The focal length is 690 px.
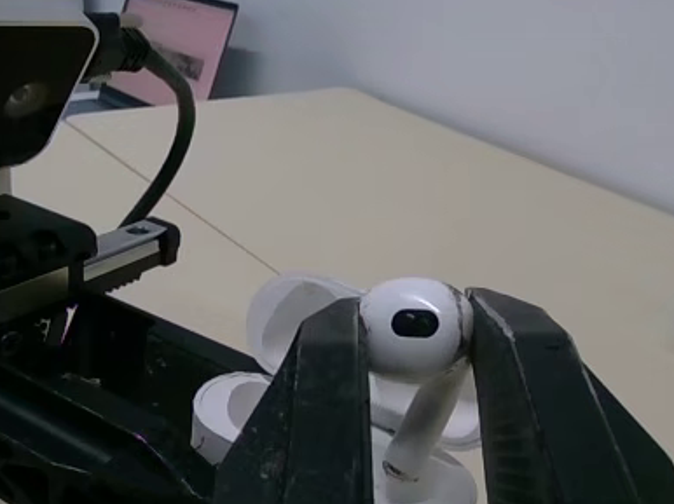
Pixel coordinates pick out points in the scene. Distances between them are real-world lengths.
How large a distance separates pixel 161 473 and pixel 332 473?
0.057 m

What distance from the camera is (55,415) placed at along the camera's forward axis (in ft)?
0.403

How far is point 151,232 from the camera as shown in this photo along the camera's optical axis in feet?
0.619

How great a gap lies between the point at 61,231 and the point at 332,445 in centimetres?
10.7

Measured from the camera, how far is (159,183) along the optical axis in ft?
0.683

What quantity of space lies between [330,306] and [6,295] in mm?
78

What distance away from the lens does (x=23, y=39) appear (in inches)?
4.95

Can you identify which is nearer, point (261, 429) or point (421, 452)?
point (261, 429)

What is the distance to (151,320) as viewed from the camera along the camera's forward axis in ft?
0.514

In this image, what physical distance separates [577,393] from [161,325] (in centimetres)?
10.9

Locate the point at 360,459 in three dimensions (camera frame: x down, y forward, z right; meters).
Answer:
(0.020, 0.064, 0.002)

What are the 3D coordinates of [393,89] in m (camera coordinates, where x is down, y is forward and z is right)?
(-0.211, 0.884, 0.074)

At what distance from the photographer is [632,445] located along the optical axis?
0.065m

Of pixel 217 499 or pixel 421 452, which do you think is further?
pixel 421 452

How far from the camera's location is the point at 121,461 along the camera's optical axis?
0.112 meters

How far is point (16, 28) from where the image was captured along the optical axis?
0.122 m

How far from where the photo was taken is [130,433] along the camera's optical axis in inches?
4.46

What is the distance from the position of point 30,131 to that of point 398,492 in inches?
4.21

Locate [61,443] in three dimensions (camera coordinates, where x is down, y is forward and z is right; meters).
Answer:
(0.033, 0.116, -0.047)
